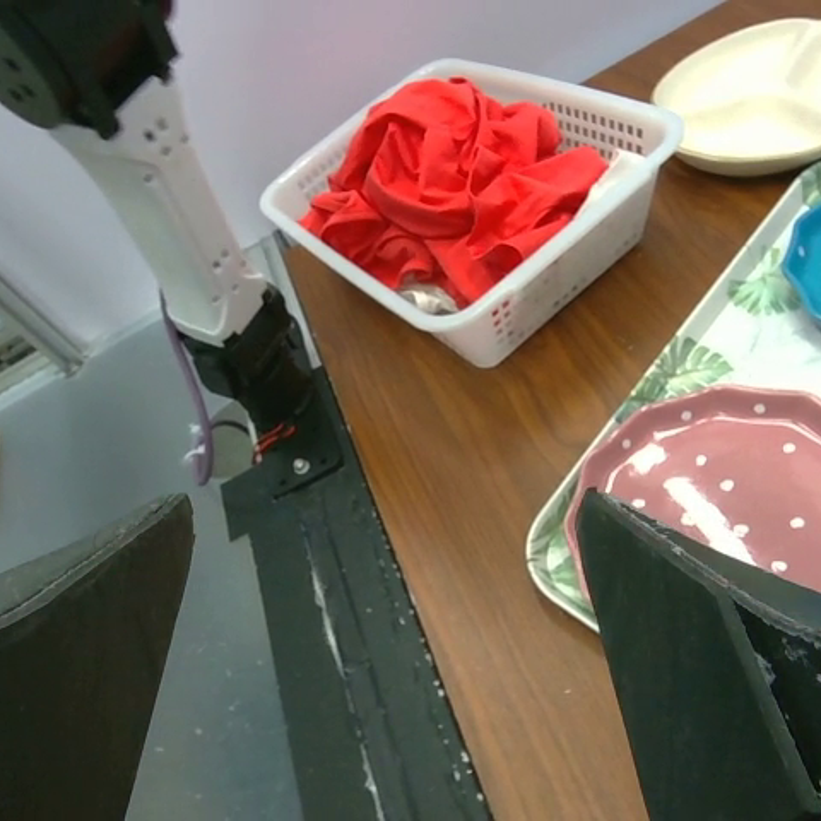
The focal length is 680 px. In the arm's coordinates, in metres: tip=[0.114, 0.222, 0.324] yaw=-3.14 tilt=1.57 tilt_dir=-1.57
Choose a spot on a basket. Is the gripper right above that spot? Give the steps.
Basket: pixel (484, 332)
Spot straight below the gripper: (610, 784)
Offset right in the image ~ -0.023 m
Offset up in the image ~ 0.299 m
Image right, in the arm's axes = (cos(yaw), sin(yaw)) = (cos(-3.14), sin(-3.14)) = (-1.000, -0.002)
Image up, in the arm's axes = (-sin(yaw), cos(yaw)) = (0.002, -1.000)
Move = offset right * image right + offset up * image up = -0.023 * (-1.000, -0.002) + 0.299 * (0.002, -1.000) = (0.024, -0.299) m
Goal = tip + move = (0.114, 0.222) + (0.024, -0.299) = (0.138, -0.077) m
Length of the move = sqrt(0.024**2 + (-0.299)**2) = 0.300 m
Lined up (within 0.02 m)? 0.300 >= 0.02, so no
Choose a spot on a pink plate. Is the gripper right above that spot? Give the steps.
Pink plate: pixel (770, 478)
Spot straight below the gripper: (610, 784)
Offset right in the image ~ 0.132 m
Offset up in the image ~ 0.156 m
Image right, in the arm's axes = (cos(yaw), sin(yaw)) = (cos(-3.14), sin(-3.14)) = (-1.000, -0.002)
Image up, in the arm's axes = (-sin(yaw), cos(yaw)) = (0.002, -1.000)
Move = offset right * image right + offset up * image up = 0.132 * (-1.000, -0.002) + 0.156 * (0.002, -1.000) = (-0.132, -0.156) m
Goal = tip + move = (0.114, 0.222) + (-0.132, -0.156) = (-0.018, 0.066) m
Length of the move = sqrt((-0.132)**2 + (-0.156)**2) = 0.204 m
Lined up (within 0.02 m)? 0.204 >= 0.02, so no
